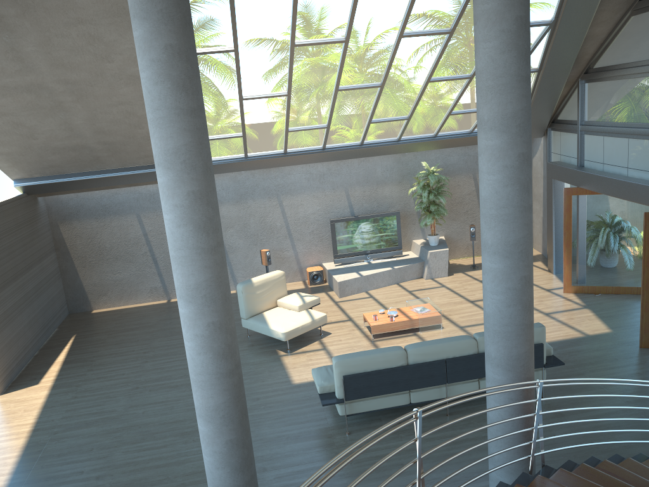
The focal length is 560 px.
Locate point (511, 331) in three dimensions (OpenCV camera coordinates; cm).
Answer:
(144, 67, 432)

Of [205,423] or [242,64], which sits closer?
[205,423]

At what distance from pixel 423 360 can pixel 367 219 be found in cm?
605

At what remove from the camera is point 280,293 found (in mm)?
10054

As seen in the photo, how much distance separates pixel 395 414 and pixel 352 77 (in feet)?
16.5

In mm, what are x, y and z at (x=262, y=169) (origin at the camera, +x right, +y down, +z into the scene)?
(-1339, -1599, 12175)

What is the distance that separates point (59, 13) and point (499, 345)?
5.98m

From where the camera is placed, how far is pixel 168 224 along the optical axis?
12.4 ft

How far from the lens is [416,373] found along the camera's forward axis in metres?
6.61

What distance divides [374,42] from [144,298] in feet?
24.9

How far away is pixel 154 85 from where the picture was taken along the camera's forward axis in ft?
11.6

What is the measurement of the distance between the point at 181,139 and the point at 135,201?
8.83 metres

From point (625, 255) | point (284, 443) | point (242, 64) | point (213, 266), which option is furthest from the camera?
point (625, 255)

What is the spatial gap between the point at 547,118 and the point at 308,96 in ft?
17.0

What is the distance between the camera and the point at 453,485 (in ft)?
18.3

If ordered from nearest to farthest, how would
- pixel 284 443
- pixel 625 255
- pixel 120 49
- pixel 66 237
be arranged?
pixel 284 443 < pixel 120 49 < pixel 625 255 < pixel 66 237

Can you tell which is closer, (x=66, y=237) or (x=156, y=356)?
(x=156, y=356)

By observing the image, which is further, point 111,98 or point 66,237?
point 66,237

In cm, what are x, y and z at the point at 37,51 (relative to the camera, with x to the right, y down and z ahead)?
(-360, -240, 705)

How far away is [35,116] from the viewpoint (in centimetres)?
843

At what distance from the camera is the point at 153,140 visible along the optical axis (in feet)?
12.1

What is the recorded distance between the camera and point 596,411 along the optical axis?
659 centimetres

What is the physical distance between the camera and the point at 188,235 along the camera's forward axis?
376cm
